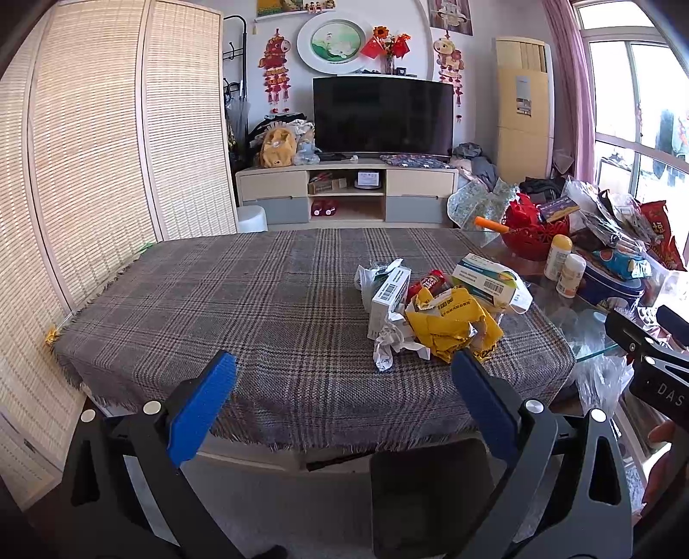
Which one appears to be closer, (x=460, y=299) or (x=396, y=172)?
(x=460, y=299)

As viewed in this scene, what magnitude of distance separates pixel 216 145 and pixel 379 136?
123.8 cm

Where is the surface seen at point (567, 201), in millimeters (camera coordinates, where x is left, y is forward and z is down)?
(-589, 497, -202)

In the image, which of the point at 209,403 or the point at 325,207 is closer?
the point at 209,403

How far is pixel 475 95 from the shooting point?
1.67 m

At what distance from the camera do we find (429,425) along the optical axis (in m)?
0.31

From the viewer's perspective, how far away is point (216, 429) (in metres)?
0.32

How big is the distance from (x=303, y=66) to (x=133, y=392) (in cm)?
231.5

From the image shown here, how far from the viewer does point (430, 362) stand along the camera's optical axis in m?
0.32

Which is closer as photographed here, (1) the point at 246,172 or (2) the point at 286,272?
(2) the point at 286,272

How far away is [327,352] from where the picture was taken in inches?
13.32

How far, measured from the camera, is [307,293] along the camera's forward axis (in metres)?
0.46

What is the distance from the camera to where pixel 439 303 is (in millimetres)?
322

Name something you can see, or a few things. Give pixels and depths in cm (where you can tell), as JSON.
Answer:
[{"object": "woven screen", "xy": [86, 172]}, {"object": "plaid tablecloth", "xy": [215, 310], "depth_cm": 41.7}, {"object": "red packet", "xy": [433, 282]}, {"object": "crumpled yellow wrapper", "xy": [452, 327], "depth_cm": 27.6}, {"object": "clear bag", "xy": [603, 379]}]

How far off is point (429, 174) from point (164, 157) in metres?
1.49

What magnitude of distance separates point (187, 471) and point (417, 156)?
217.7 cm

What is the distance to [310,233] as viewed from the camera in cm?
71.4

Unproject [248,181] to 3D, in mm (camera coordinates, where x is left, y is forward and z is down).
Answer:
(649, 1608, -638)
